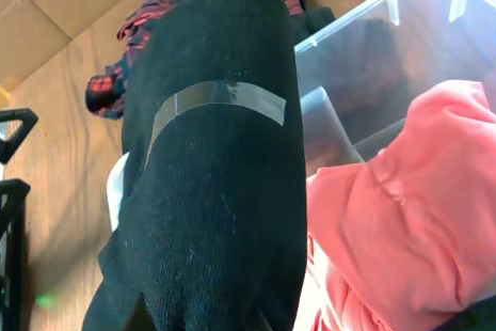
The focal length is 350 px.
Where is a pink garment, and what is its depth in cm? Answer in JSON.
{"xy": [427, 214], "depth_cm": 22.3}
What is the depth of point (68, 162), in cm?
56.8
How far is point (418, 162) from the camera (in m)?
0.234
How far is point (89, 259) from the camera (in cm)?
44.8
